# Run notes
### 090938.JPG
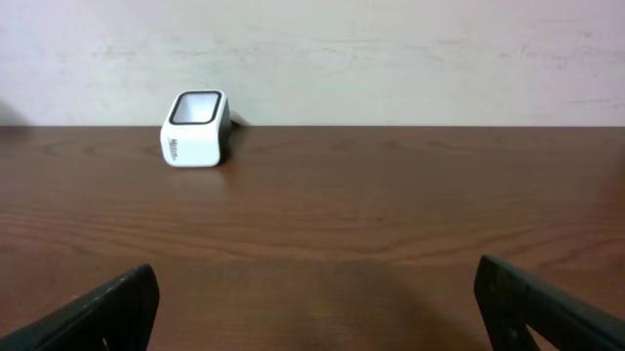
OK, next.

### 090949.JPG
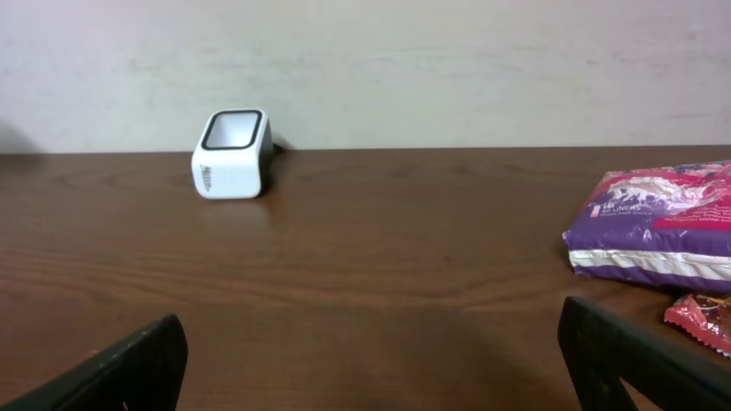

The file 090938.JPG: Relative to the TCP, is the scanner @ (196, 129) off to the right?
No
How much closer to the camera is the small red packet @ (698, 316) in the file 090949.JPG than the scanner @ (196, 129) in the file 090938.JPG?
17.7 cm
